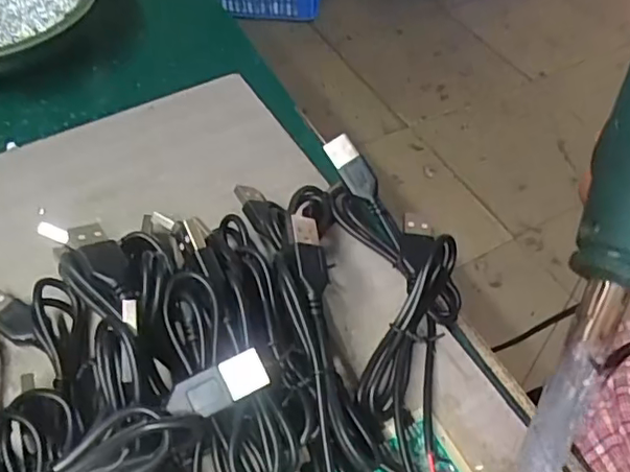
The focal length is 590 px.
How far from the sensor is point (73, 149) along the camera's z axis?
12.17 inches

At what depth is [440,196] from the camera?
1183mm

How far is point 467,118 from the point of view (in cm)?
127.6

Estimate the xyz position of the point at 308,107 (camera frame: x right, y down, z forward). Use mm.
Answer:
(-10, -272, 1242)

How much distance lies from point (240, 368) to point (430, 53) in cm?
126.9

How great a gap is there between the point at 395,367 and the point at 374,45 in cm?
116.1

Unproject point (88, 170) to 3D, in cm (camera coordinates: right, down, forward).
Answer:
(-11.3, -3.3, 30.2)

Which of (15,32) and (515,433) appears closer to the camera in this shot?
(515,433)

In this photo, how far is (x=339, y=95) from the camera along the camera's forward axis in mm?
1236

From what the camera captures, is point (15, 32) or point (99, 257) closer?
point (99, 257)

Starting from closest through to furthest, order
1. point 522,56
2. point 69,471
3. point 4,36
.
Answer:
1. point 69,471
2. point 4,36
3. point 522,56

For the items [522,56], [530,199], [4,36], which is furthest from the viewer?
[522,56]

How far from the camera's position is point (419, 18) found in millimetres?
1342

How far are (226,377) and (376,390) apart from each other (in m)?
0.066

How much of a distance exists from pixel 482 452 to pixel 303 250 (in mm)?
102

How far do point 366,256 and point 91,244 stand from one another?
0.116 m

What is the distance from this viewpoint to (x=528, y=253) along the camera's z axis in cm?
111.3

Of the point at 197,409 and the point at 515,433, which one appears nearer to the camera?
the point at 197,409

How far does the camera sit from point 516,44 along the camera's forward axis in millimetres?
1483

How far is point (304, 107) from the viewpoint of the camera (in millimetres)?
1251

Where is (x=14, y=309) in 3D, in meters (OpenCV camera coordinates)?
(-0.124, 0.030, 0.252)

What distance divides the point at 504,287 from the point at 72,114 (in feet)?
2.947

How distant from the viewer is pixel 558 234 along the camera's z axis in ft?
3.711
